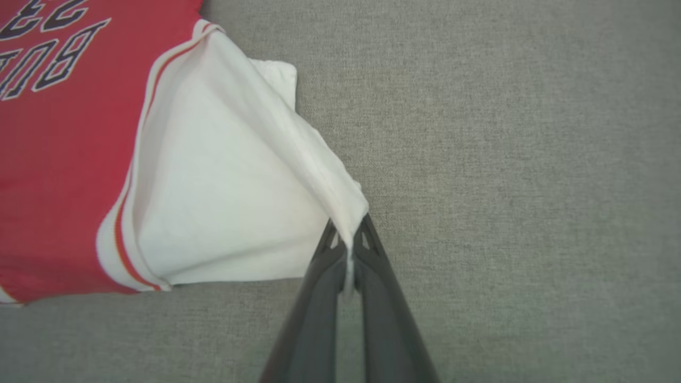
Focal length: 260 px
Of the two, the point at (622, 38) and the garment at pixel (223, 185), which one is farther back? The point at (622, 38)
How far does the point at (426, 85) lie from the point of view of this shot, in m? 0.147 meters
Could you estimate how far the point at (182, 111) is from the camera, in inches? 5.7 inches
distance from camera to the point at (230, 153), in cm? 13.6 centimeters
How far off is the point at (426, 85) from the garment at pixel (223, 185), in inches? 4.8 inches
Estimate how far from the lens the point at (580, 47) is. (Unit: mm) 152 millimeters
